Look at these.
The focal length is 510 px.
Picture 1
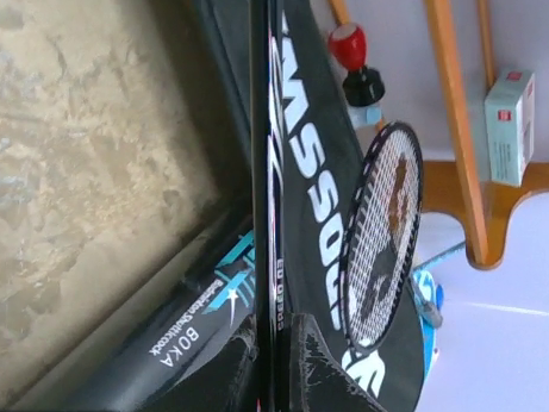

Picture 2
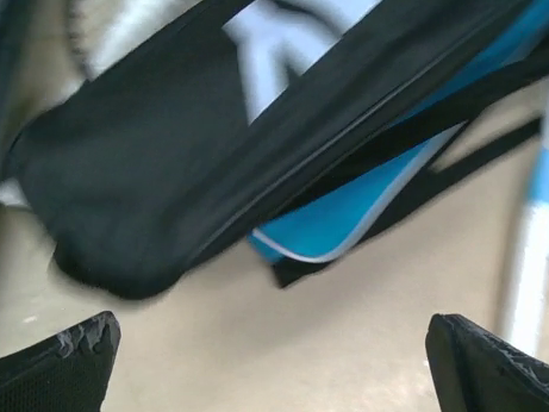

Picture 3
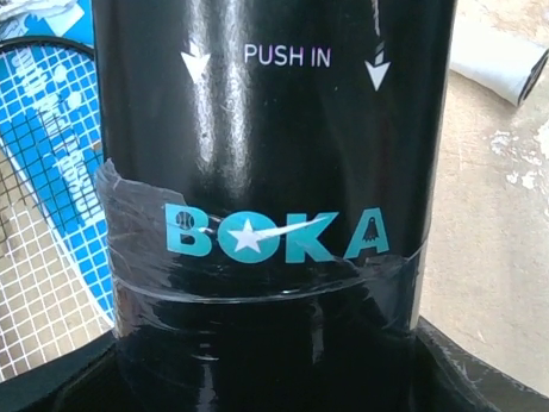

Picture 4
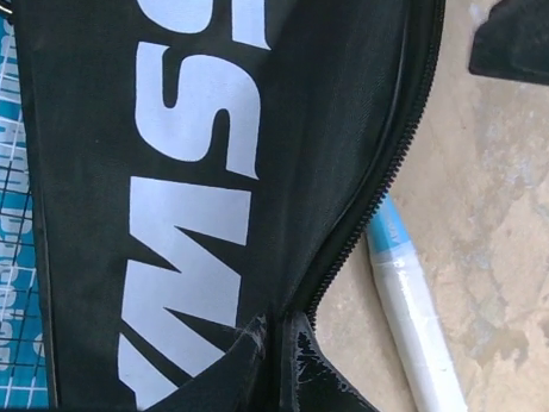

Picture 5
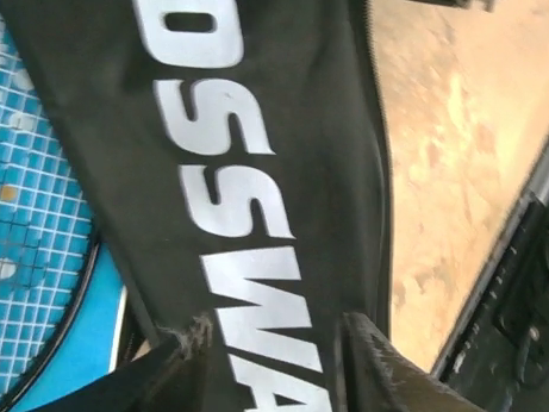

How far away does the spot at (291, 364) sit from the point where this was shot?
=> 0.265 meters
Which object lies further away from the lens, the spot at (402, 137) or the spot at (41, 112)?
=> the spot at (402, 137)
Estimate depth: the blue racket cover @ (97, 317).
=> 0.272 meters
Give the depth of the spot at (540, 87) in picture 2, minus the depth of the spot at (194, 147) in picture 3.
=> 0.323 meters
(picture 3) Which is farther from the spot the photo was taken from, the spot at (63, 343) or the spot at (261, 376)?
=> the spot at (63, 343)
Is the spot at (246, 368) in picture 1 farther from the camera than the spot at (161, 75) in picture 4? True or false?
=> false
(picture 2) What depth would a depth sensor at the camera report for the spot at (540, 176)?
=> 0.369 meters
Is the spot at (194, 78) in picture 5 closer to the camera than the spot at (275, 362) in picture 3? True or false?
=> false
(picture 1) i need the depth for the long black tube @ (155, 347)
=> 0.270 meters
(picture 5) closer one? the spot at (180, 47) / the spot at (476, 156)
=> the spot at (180, 47)
